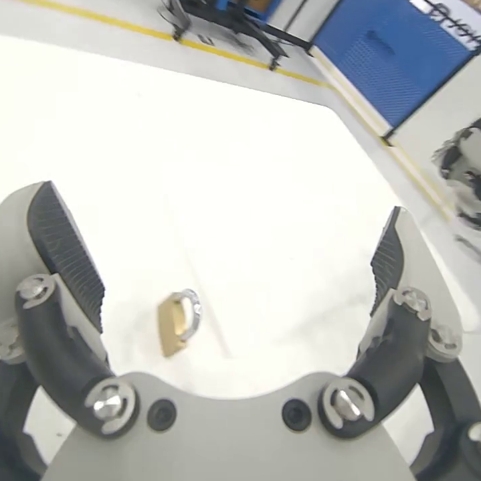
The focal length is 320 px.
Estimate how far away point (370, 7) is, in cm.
307.2
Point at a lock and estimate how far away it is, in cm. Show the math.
Position in the image: (172, 322)
Opposite edges: (177, 292), (182, 349)
Size in pixels = √((182 - 177)² + (349 - 292)²) = 57 px
Real size ≈ 4.4 cm
Distance = focal length · real size / size in pixels = 320 · 4.4 / 57 = 24.7 cm
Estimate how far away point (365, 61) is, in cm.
319.1
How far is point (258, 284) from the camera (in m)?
0.367
